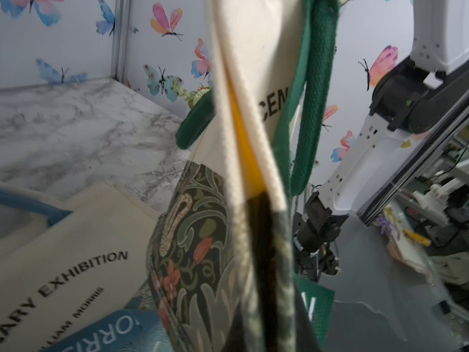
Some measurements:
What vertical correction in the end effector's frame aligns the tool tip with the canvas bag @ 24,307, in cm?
Down: 15.5 centimetres
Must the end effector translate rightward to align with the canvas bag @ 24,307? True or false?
False
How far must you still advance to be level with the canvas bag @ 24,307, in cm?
Roughly 8.5 centimetres
